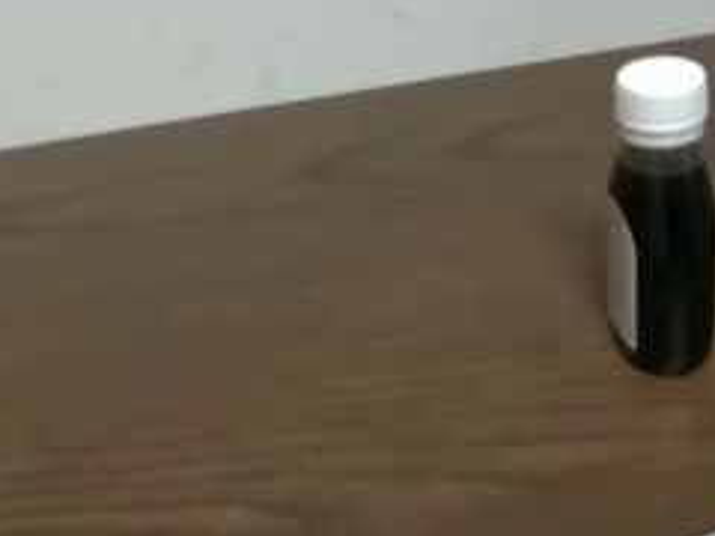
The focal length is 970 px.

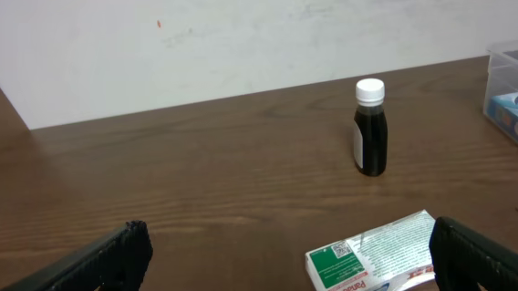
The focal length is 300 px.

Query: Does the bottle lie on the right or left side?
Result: right
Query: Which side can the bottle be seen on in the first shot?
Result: right
